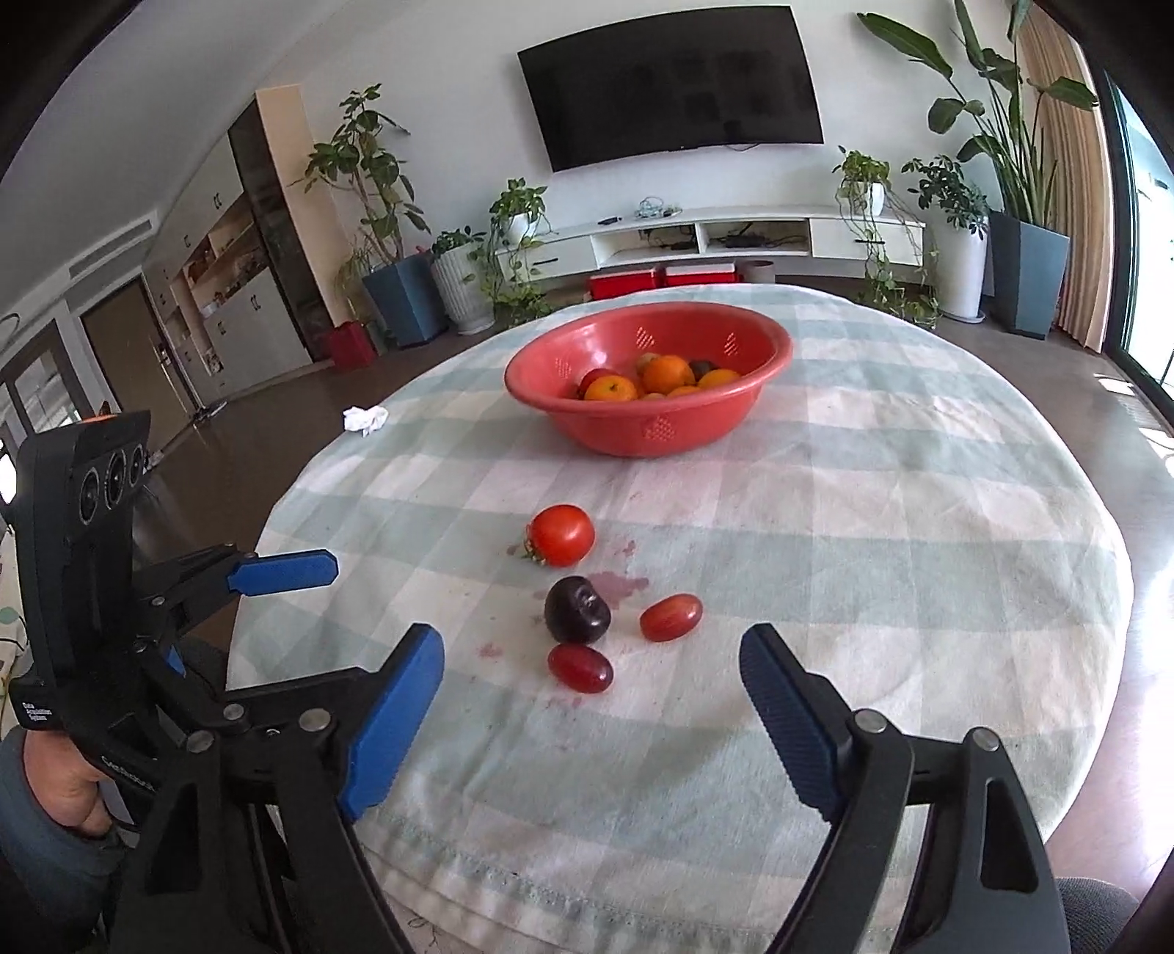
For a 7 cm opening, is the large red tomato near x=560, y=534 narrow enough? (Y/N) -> Y
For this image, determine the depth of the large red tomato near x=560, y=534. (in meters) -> about 0.220 m
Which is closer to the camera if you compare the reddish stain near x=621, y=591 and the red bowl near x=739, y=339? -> the reddish stain
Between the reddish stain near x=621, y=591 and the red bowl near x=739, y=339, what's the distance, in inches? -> about 8.9 in
